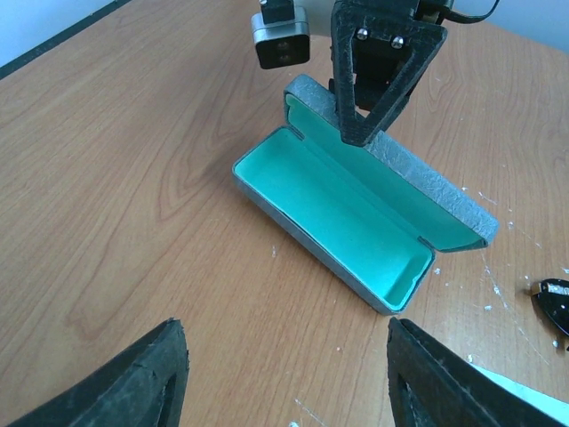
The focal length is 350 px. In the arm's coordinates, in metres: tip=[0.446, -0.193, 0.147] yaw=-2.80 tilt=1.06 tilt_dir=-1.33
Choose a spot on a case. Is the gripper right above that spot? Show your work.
Case: at (370, 208)
Spot straight below the gripper: (244, 405)
Error right in the picture: about 0.089 m
Error up in the picture: about 0.139 m
Picture right, in the arm's axes = (cos(yaw), sin(yaw)) = (cos(-2.80), sin(-2.80)) = (-0.942, -0.335)
Picture up, in the arm's axes = (-sin(yaw), cos(yaw)) = (0.335, -0.942)
Move = error right * picture right + error up * picture up = 0.089 * (-0.942, -0.335) + 0.139 * (0.335, -0.942) = (-0.037, -0.161) m
Target = tip + move = (0.446, -0.193) + (-0.037, -0.161) = (0.409, -0.354) m
Length of the move = sqrt((-0.037)^2 + (-0.161)^2) = 0.165 m
Lined up (within 0.02 m)? 0.165 >= 0.02, so no
